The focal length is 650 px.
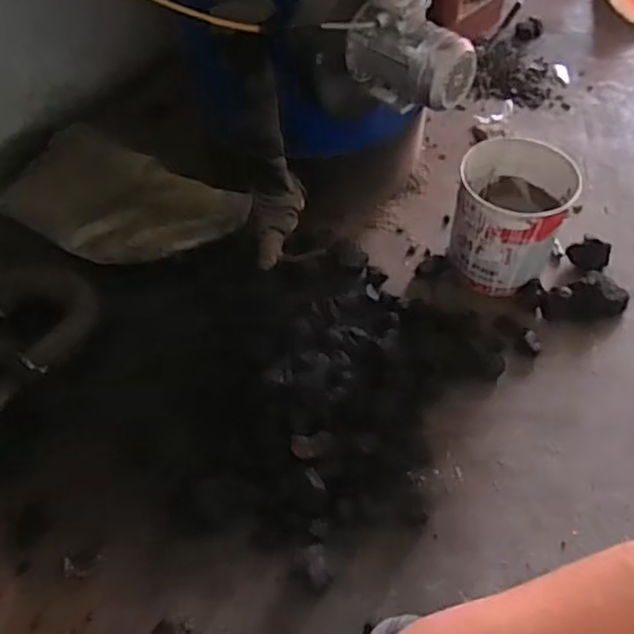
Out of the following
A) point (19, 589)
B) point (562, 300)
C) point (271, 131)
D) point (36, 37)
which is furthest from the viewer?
point (36, 37)

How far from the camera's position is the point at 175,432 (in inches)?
61.84

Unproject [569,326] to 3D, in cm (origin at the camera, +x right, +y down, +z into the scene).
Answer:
(68.9, 2.6, 176.8)

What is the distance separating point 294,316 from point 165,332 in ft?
1.104

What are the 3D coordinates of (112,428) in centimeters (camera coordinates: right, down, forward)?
(-49.8, 27.0, 157.1)

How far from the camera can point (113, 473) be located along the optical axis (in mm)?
1519

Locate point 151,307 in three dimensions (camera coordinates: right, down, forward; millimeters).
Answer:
(-431, -25, 1685)

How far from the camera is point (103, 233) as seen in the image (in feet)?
6.157

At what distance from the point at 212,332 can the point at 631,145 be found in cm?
166.1

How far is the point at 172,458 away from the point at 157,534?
17.5 cm

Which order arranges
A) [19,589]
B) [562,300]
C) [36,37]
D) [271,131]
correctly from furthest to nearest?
[36,37]
[562,300]
[271,131]
[19,589]

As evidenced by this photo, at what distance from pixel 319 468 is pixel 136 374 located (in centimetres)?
52.7

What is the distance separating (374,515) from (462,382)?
42.2cm

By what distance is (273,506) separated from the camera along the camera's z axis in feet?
4.752

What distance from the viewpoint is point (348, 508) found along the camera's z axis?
1.450 meters

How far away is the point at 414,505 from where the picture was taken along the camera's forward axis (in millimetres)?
1480

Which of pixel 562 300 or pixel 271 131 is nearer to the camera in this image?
pixel 271 131

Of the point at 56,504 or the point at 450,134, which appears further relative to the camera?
the point at 450,134

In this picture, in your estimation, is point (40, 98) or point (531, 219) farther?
point (40, 98)

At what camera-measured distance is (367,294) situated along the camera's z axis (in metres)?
1.809

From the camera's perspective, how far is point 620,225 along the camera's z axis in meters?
2.048

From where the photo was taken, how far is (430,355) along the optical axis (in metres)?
1.681

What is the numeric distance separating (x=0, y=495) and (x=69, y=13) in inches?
61.90
